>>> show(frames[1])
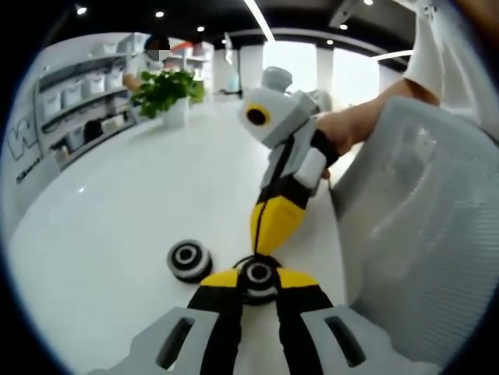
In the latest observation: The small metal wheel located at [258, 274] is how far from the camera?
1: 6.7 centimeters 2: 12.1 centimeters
2
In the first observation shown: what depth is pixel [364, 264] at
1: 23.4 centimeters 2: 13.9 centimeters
2
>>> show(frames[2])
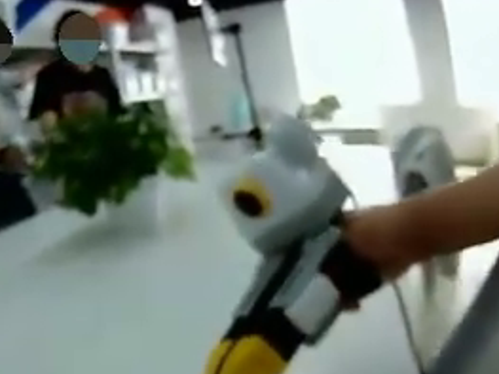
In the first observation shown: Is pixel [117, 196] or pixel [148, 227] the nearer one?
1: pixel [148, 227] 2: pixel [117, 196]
1
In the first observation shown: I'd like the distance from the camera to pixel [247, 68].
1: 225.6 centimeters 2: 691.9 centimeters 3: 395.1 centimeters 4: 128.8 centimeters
3
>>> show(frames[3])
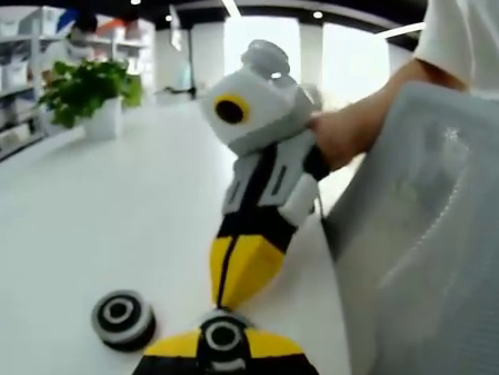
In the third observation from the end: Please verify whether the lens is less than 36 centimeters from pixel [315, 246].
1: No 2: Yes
2
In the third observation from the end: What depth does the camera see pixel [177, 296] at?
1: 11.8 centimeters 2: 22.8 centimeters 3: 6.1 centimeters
1
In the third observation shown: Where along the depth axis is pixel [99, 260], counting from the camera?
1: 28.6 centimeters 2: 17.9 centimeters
2
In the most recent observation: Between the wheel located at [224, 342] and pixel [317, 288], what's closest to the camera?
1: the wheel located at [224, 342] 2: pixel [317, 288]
1
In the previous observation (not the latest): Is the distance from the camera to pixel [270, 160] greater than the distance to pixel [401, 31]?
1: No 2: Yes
1
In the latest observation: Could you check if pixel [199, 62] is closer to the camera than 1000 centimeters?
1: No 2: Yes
2
